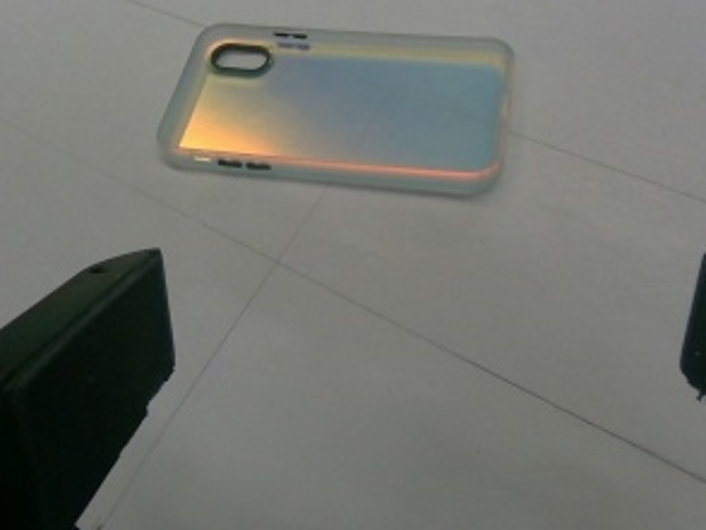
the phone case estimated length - 15.6 centimeters
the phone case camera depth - 23.0 centimeters
